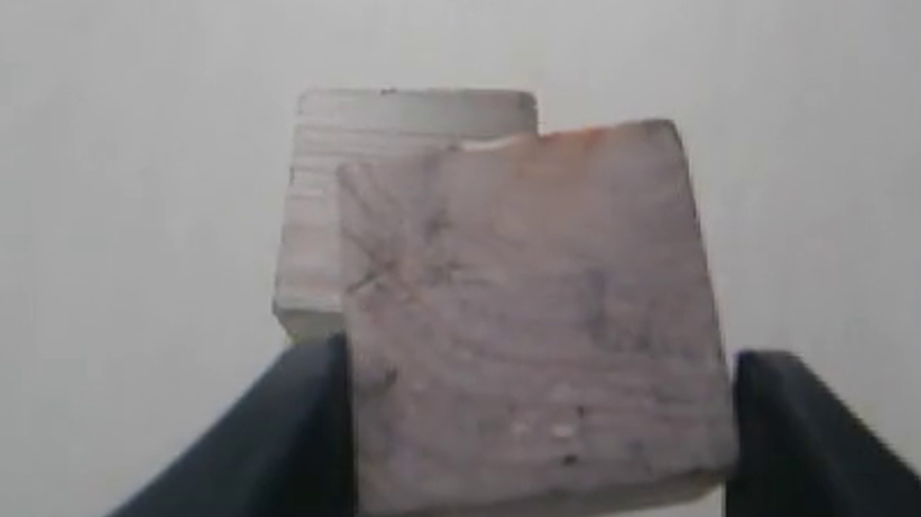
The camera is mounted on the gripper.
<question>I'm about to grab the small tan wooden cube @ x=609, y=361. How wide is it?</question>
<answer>3.7 cm</answer>
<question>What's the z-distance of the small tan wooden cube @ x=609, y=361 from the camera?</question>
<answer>11.3 cm</answer>
